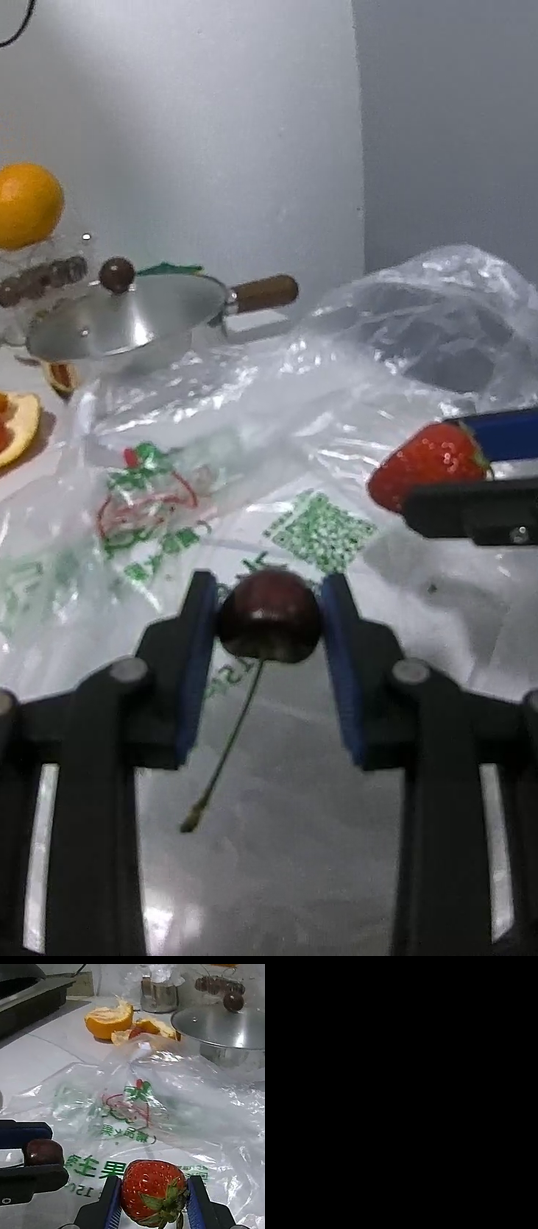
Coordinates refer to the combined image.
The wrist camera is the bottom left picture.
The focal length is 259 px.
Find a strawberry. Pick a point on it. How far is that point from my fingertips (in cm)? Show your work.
Where the fingertips would meet: at (155, 1185), depth ≈ 12.9 cm
Strawberry: at (150, 1194), depth ≈ 10.6 cm
Ahead = object depth - fingertip depth = 10.6 - 12.9 = -2.3 cm
Right of the fingertips ≈ -0.2 cm
Down from the fingertips ≈ -0.3 cm
Distance = sqrt(ahead^2 + right^2 + down^2) = sqrt((-2.3)^2 + (-0.2)^2 + (-0.3)^2) = 2.3 cm
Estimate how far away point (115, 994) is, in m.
0.682
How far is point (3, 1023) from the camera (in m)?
0.467
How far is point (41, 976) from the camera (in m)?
0.613
